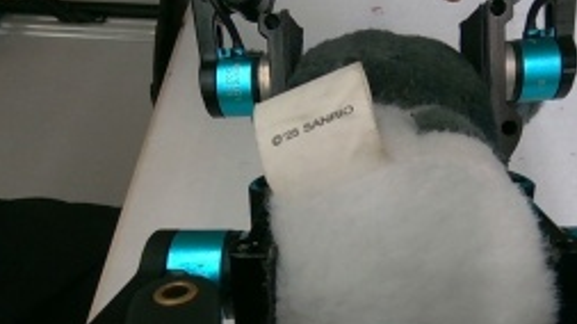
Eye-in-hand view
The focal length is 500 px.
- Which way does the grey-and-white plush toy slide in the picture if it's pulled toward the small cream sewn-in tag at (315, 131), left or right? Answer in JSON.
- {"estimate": "left"}
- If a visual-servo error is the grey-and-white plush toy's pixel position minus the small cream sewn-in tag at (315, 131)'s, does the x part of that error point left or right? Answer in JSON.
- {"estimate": "right"}
